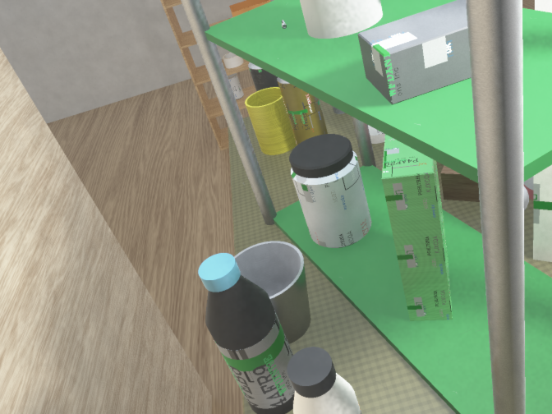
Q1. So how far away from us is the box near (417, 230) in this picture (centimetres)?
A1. 43.7cm

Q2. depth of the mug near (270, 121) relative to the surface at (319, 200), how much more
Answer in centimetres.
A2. 25.1cm

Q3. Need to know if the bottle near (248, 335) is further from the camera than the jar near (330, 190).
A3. no

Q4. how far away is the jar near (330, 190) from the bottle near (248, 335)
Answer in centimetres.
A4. 21.1cm

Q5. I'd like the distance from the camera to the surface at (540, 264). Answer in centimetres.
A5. 52.9cm

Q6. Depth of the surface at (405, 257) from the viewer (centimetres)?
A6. 45.8cm

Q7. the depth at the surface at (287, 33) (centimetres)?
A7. 48.4cm

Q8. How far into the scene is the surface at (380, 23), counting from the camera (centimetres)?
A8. 43.8cm

